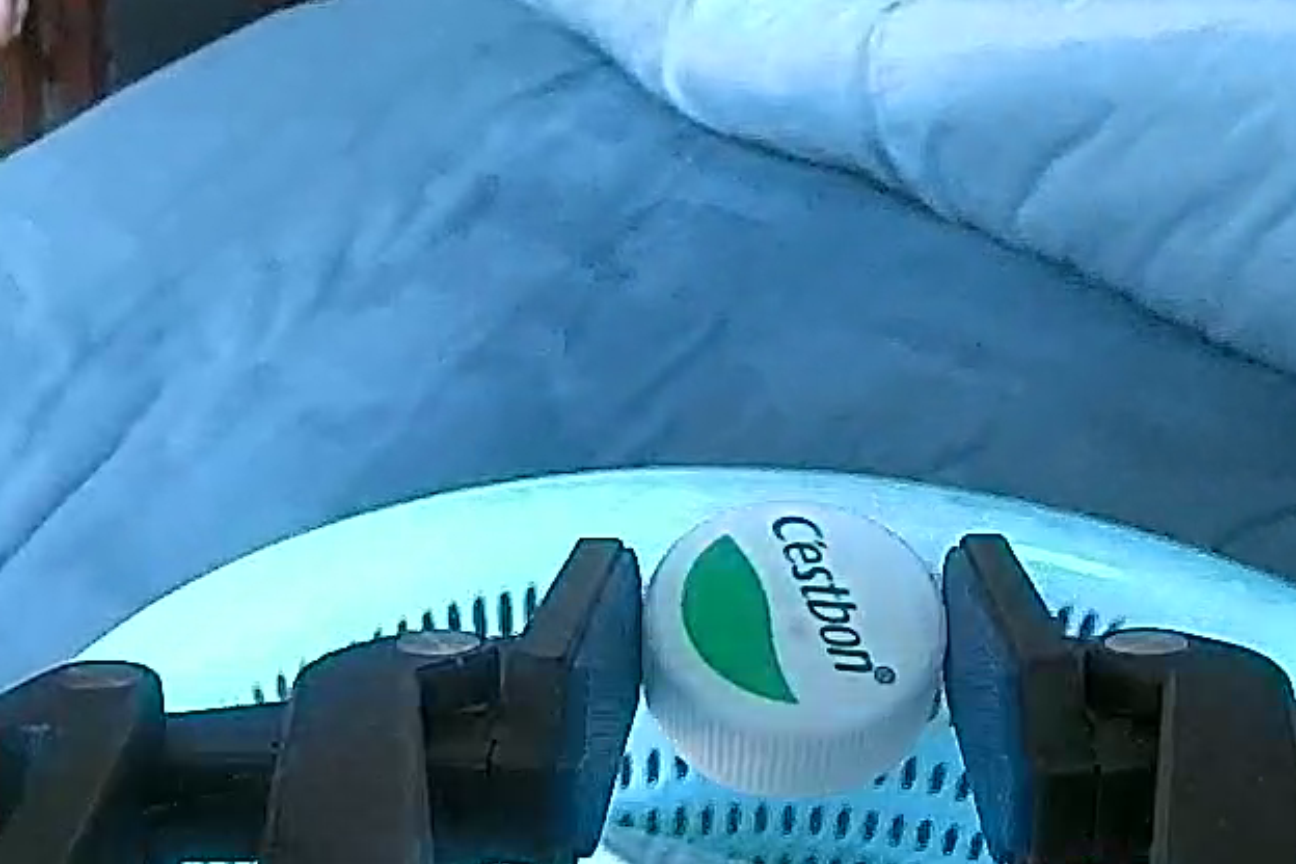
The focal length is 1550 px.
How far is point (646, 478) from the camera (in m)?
0.38
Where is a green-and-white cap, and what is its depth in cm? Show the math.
Location: (784, 630)
Edge pixels: (643, 632), (940, 669)
Span in pixels = √((940 - 643)² + (669 - 632)²) = 299 px
Physical span ≈ 2.6 cm
Distance from the camera = focal length × physical span / span in pixels = 1550 × 2.6 / 299 = 13.5 cm
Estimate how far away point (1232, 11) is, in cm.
72.0
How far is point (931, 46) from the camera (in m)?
0.80
